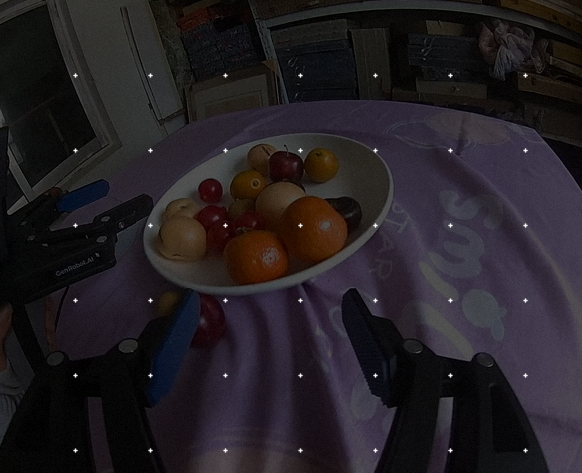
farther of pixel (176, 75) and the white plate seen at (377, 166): pixel (176, 75)
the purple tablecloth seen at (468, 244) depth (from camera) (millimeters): 196
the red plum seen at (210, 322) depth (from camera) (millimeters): 166
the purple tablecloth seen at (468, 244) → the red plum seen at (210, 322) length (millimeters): 217
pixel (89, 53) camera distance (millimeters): 844
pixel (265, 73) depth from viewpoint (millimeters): 1155
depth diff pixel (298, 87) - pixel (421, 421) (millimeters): 1193
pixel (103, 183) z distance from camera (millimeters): 215
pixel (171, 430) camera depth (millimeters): 131
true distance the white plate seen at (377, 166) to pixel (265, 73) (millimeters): 1190
